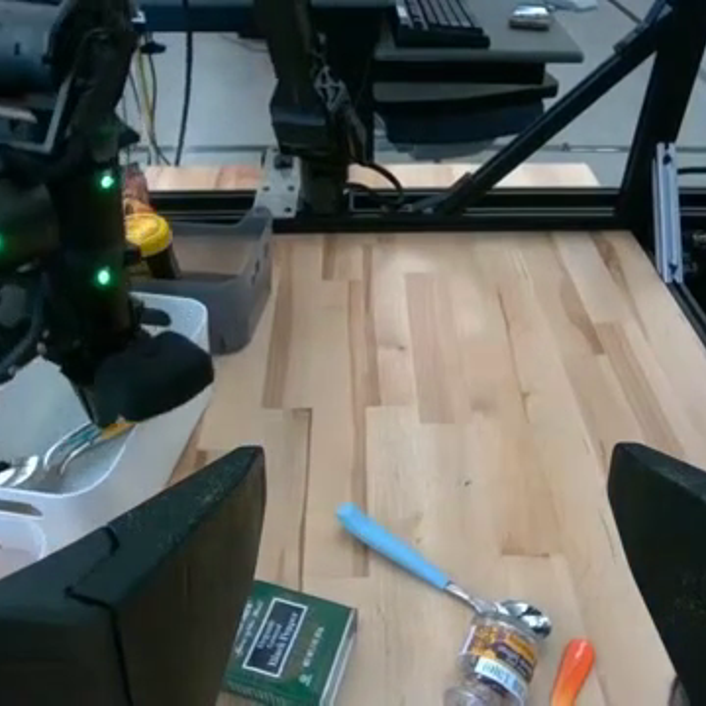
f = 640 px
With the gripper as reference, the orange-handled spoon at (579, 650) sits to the right.
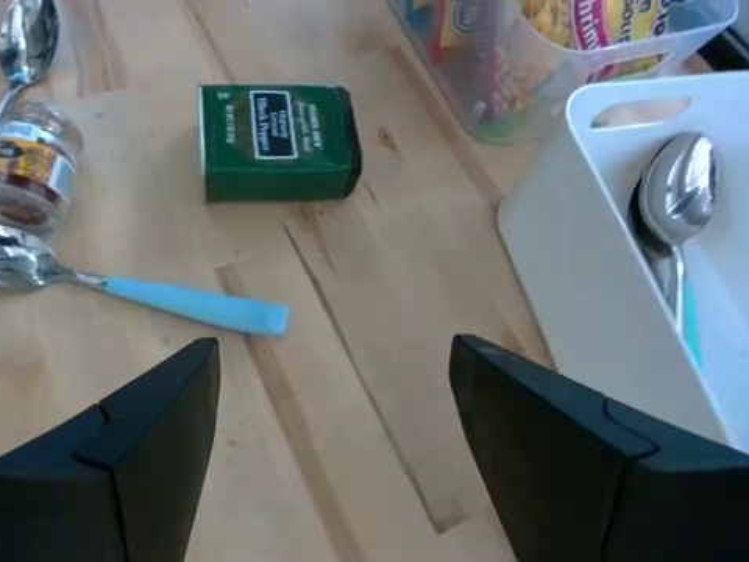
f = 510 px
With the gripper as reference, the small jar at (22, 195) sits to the left.
